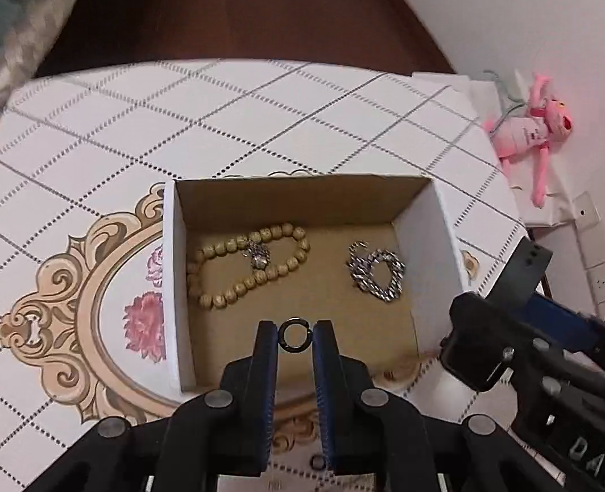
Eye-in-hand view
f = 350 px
The photo places the round patterned tabletop seen at (74, 172) at a depth of 0.249 metres.
Between the open white cardboard box seen at (438, 246) and the spot at pixel (539, 129), the one that lies farther from the camera is the spot at pixel (539, 129).
The spot at pixel (123, 241) is at a depth of 0.240 metres.
The direct distance between the round patterned tabletop seen at (74, 172) and the open white cardboard box seen at (438, 246) works out to 0.298 metres.
The 3D distance between the spot at pixel (332, 385) and the spot at pixel (175, 45) comes to 1.132 metres.
